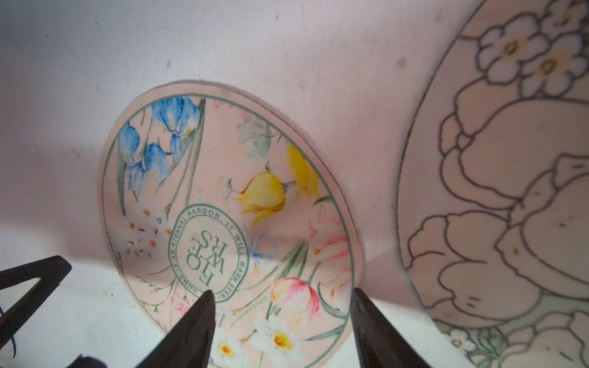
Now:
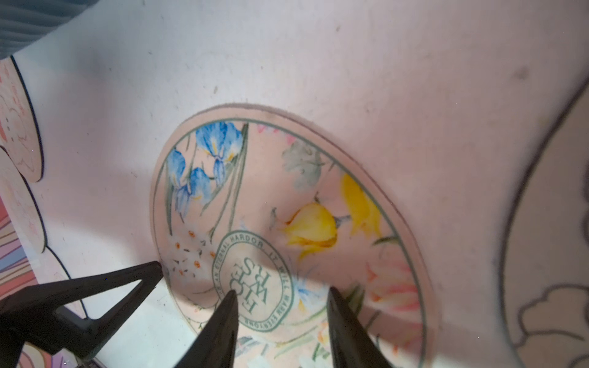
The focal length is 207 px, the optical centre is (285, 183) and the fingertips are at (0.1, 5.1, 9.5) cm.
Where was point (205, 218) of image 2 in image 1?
[161, 194]
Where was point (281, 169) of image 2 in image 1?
[236, 142]
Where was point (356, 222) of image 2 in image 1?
[299, 186]
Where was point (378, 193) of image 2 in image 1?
[316, 160]
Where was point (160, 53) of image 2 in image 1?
[108, 23]
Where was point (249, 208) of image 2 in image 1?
[206, 181]
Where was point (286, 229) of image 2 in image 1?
[241, 198]
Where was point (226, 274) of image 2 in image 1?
[183, 250]
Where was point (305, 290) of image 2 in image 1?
[259, 254]
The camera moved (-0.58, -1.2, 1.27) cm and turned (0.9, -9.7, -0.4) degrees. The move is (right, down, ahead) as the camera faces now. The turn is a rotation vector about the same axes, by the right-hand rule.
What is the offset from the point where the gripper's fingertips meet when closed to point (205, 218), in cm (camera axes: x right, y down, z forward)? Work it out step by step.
Match in image 1: (161, 194)
Lens distortion: small
With the camera's turn undone = (161, 194) rotated by (-0.9, 9.7, 0.4) degrees = (204, 196)
Parallax in y = 196 - 218 = -22 px
Pixels from centre = 196 - 183 = 13 px
Depth = (focal length · move down - pixels from centre · move ahead) / parallax = (207 · (-1.2) - 13 · 1.27) / (-22) = (-248.4 - 16.51) / (-22) = -264.91 / (-22) = 12.0 cm
Right of the camera = (x - centre x) · depth / focal length = (205 - 285) · 12.0 / 207 = -4.6 cm
Down from the camera = (y - centre y) · depth / focal length = (218 - 183) · 12.0 / 207 = 2.0 cm
Offset = (right, down, depth) - fingertips = (-4.6, 2.0, 12.0) - (0.1, 5.1, 9.5) = (-4.7, -3.1, 2.5) cm
If I closed now, would that point be between the fingertips? no
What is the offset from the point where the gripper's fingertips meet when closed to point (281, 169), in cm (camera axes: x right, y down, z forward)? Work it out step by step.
Match in image 1: (236, 142)
Lens distortion: small, but non-square pixels can throw off triangulation
Depth by eye ≈ 9.6 cm
Right of the camera = (x - centre x) · depth / focal length = (281 - 285) · 9.6 / 207 = -0.2 cm
Down from the camera = (y - centre y) · depth / focal length = (169 - 183) · 9.6 / 207 = -0.6 cm
Offset = (right, down, depth) - fingertips = (-0.2, -0.6, 9.6) - (0.1, 5.1, 9.5) = (-0.3, -5.7, 0.1) cm
If I closed now, would that point be between the fingertips? no
